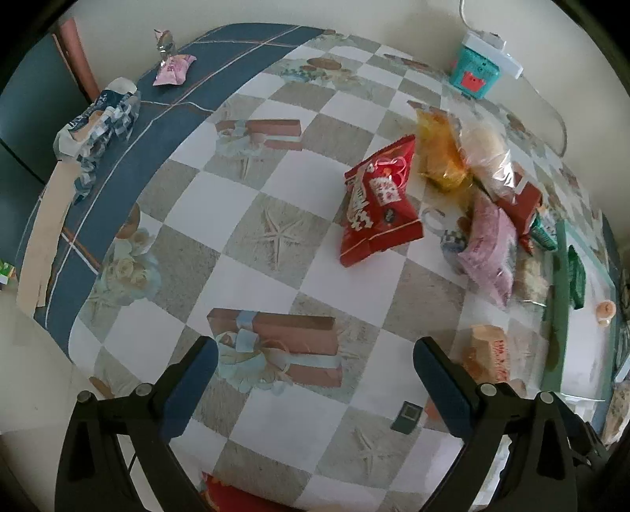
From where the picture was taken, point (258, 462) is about 5.1 inches away.
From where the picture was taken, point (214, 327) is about 6.2 inches away.
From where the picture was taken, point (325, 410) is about 5.8 inches away.
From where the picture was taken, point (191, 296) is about 6.4 inches away.
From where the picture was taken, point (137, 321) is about 6.0 inches away.
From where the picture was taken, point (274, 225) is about 7.2 inches away.
